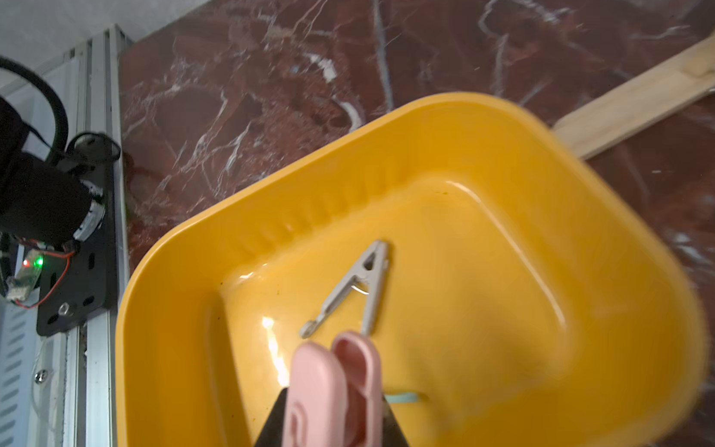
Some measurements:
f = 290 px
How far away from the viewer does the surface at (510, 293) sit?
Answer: 185 millimeters
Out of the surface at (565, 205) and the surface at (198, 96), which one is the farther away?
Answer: the surface at (198, 96)
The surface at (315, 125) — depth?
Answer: 270 millimeters
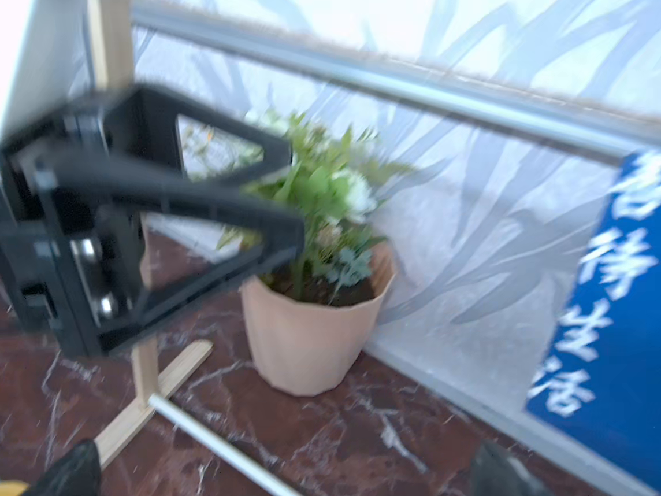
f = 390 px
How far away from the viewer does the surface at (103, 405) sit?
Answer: 482 millimeters
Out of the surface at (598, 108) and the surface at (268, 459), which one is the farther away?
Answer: the surface at (268, 459)
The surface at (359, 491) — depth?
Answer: 478 millimeters
